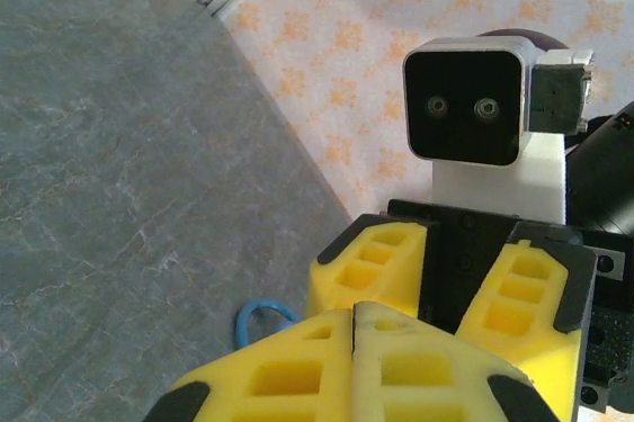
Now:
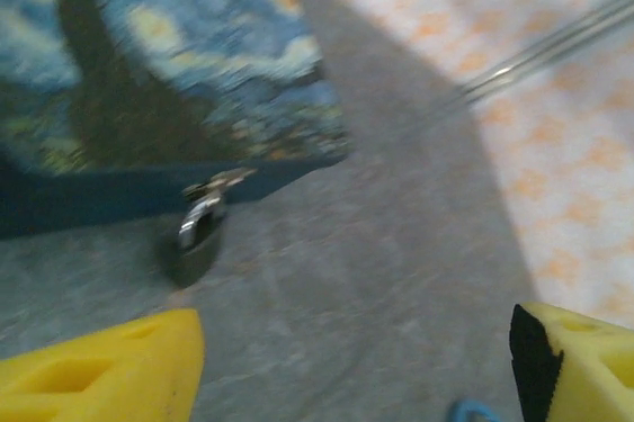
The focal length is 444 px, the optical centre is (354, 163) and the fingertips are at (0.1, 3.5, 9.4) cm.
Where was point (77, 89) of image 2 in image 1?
out of view
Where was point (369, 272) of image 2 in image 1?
[97, 228]
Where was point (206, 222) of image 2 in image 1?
out of view
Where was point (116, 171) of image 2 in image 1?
out of view
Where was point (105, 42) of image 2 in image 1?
out of view
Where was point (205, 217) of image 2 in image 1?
out of view
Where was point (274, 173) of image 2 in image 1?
out of view
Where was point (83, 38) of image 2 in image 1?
out of view
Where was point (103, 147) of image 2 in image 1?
out of view
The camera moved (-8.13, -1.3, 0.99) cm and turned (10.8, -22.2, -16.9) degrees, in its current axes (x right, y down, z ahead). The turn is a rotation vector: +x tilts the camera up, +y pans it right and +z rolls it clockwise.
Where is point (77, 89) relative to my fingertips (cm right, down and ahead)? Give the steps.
Same point in image 1: out of view, so can't triangulate
Depth by eye ≈ 14.0 cm
Right of the camera ≈ -8.9 cm
Down from the camera ≈ -2.4 cm
Offset = (right, down, depth) - fingertips = (-8.9, -2.4, 14.0) - (0.1, 3.5, 9.4) = (-9.0, -5.9, 4.6) cm
Between the fingers? no
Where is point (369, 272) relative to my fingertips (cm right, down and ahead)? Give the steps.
Same point in image 1: (97, 228)
Lens distortion: small
With the camera's turn undone = (97, 228) rotated by (-10.8, 22.2, 16.9) degrees = (269, 255)
Disparity in x = 269 - 369 = -100 px
Pixels from centre = 269 - 354 = -85 px
Depth = (focal length · move right - pixels from centre · move ahead) / disparity = (444 · (-8.13) - (-85) · 0.99) / (-100) = (-3609.72 - (-84.15)) / (-100) = -3525.57 / (-100) = 35.3 cm
Right of the camera = (x - centre x) · depth / focal length = (369 - 354) · 35.3 / 444 = 1.2 cm
Down from the camera = (y - centre y) · depth / focal length = (272 - 163) · 35.3 / 444 = 8.7 cm
Offset = (right, down, depth) - fingertips = (1.2, 8.7, 35.3) - (0.1, 3.5, 9.4) = (1.1, 5.2, 25.9) cm
Between the fingers? no
